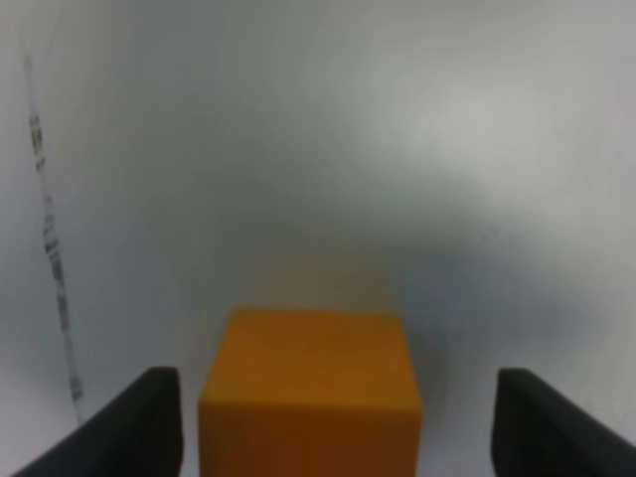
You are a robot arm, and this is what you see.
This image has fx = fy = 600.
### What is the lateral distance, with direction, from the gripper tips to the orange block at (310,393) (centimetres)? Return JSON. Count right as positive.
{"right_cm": -0.6}

